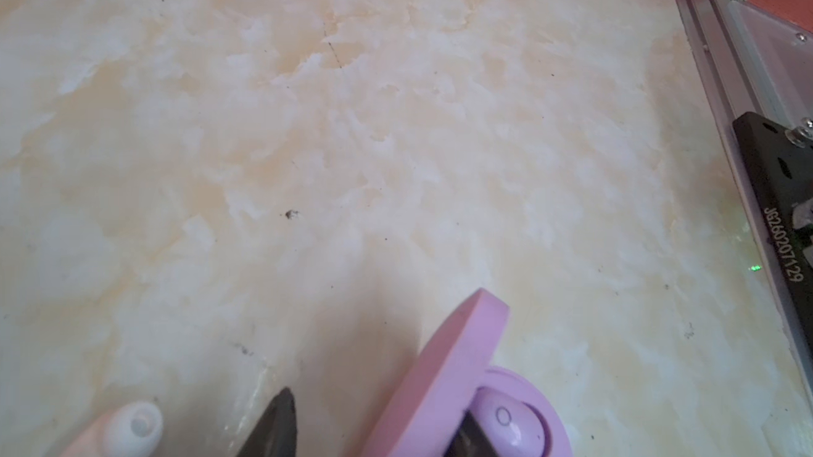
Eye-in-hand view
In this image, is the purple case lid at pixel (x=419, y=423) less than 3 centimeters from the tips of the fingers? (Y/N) Y
